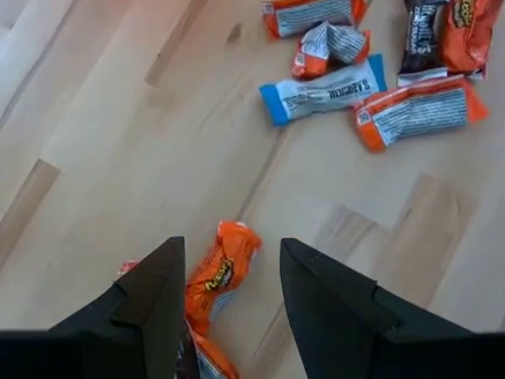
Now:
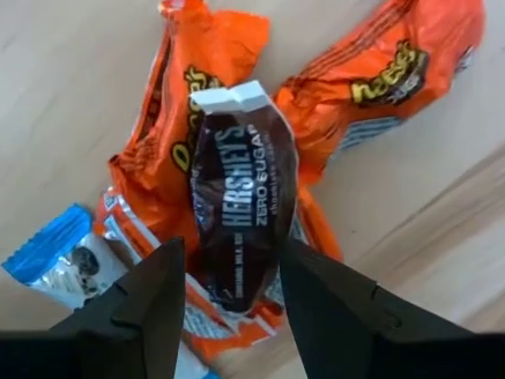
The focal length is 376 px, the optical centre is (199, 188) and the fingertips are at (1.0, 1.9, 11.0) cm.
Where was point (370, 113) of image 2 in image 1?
[219, 291]
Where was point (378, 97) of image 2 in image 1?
[217, 285]
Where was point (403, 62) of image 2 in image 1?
[224, 267]
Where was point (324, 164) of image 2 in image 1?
[208, 321]
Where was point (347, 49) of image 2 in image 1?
[202, 265]
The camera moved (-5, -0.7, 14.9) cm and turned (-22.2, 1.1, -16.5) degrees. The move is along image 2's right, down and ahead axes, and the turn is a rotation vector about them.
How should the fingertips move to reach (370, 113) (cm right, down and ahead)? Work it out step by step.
Match in image 1: (219, 291)
Lens distortion: small
With the camera's turn undone = (219, 291) rotated by (22.2, -1.1, 16.5) degrees = (203, 145)
Parallax in x = 203 - 370 = -167 px
Pixels from centre = 203 - 199 = 4 px
Depth = (focal length × move right - pixels from centre × move ahead) / parallax = (376 × (-5) - 4 × 14.9) / (-167) = (-1880 - 59.6) / (-167) = -1939.6 / (-167) = 11.6 cm
Right of the camera = (x - centre x) × depth / focal length = (370 - 199) × 11.6 / 376 = 5.3 cm
Down from the camera = (y - centre y) × depth / focal length = (113 - 188) × 11.6 / 376 = -2.3 cm
Offset = (right, down, depth) - fingertips = (5.3, -2.3, 11.6) - (1.0, 1.9, 11.0) = (4.3, -4.2, 0.6) cm
If I closed now, would that point be between the fingertips? no
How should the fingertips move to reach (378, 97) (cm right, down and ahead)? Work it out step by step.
Match in image 1: (217, 285)
Lens distortion: small
With the camera's turn undone = (217, 285) rotated by (22.2, -1.1, 16.5) degrees = (203, 139)
Parallax in x = 203 - 378 = -175 px
Pixels from centre = 203 - 199 = 4 px
Depth = (focal length × move right - pixels from centre × move ahead) / parallax = (376 × (-5) - 4 × 14.9) / (-175) = (-1880 - 59.6) / (-175) = -1939.6 / (-175) = 11.1 cm
Right of the camera = (x - centre x) × depth / focal length = (378 - 199) × 11.1 / 376 = 5.3 cm
Down from the camera = (y - centre y) × depth / focal length = (97 - 188) × 11.1 / 376 = -2.7 cm
Offset = (right, down, depth) - fingertips = (5.3, -2.7, 11.1) - (1.0, 1.9, 11.0) = (4.3, -4.6, 0.1) cm
If I closed now, would that point be between the fingertips? no
